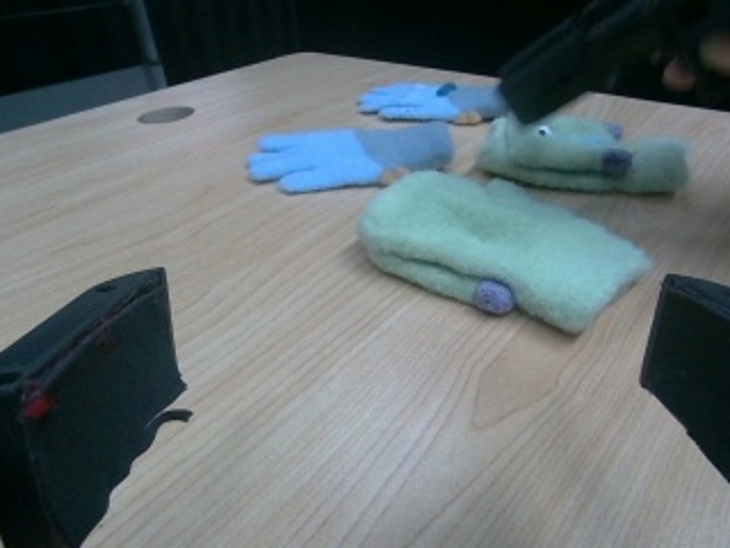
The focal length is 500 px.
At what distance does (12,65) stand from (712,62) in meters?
1.838

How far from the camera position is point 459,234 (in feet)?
0.696

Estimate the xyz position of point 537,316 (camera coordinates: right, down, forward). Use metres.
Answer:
(0.066, 0.016, 0.190)

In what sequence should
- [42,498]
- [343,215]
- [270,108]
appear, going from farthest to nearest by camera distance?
[270,108] > [343,215] > [42,498]

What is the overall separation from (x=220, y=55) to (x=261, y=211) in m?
1.364

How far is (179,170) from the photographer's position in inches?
13.33

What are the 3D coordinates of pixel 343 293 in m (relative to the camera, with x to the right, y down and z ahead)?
(-0.009, 0.008, 0.216)

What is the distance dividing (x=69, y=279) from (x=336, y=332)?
0.137m

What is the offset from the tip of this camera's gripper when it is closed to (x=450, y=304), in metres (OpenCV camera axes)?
(0.026, 0.005, 0.092)

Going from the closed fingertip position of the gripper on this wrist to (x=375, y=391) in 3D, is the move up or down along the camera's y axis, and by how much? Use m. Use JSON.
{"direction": "down", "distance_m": 0.033}

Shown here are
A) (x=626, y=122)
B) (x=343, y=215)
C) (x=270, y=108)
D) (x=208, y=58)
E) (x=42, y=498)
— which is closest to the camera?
(x=42, y=498)

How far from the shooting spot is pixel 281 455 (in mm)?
150

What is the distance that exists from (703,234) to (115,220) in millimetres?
312

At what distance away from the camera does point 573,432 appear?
0.152 meters

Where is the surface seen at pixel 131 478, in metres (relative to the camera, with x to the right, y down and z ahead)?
(-0.069, 0.061, 0.146)

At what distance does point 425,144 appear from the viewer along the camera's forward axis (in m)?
0.298

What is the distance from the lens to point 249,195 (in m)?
0.299

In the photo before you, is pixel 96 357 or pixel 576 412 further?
pixel 576 412

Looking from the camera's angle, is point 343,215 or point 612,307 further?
point 343,215

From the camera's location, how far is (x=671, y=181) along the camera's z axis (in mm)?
269

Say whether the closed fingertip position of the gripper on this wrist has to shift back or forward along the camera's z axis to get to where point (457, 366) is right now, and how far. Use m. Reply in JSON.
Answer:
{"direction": "forward", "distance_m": 0.064}

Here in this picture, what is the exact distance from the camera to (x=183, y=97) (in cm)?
49.1

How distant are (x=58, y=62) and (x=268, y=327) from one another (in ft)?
5.726

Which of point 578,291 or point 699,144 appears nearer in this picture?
point 578,291

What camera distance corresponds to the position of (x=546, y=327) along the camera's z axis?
19.2 cm

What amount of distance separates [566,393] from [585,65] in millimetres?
124

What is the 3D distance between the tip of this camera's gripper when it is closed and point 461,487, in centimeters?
6.1
